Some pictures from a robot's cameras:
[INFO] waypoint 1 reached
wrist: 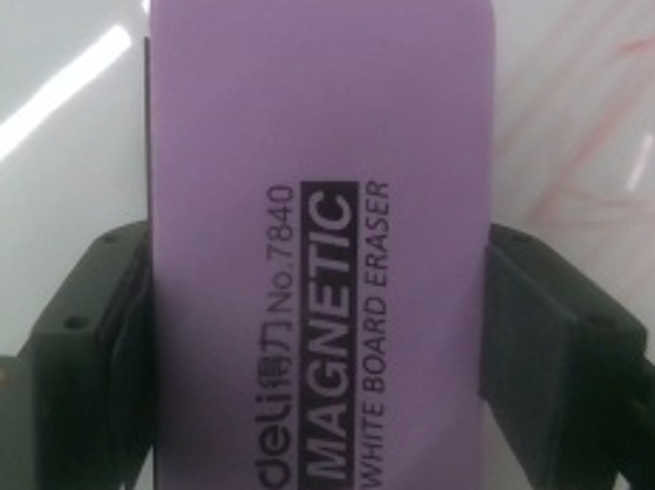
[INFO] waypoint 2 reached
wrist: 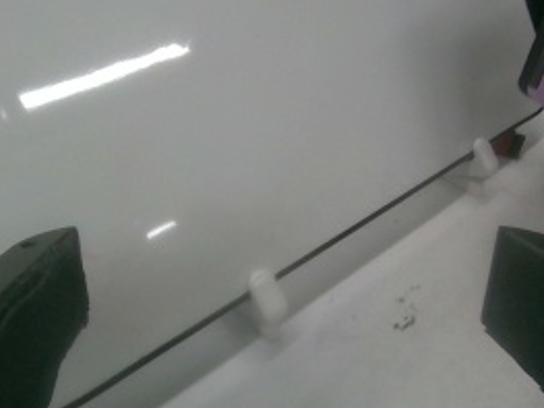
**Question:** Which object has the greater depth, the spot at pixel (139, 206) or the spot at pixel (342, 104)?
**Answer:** spot at pixel (342, 104)

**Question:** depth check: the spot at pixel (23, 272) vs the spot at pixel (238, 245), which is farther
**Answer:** spot at pixel (238, 245)

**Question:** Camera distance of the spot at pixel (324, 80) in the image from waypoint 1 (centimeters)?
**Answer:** 7.8

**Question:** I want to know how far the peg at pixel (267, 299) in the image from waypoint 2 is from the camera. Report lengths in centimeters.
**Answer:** 18.5

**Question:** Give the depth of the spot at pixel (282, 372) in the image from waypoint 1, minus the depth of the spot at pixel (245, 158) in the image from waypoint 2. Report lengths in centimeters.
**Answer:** -11.2

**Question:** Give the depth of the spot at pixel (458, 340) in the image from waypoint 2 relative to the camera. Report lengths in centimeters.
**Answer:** 20.9

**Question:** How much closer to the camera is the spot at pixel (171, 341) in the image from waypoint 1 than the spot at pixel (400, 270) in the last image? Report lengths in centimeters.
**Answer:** 16.1

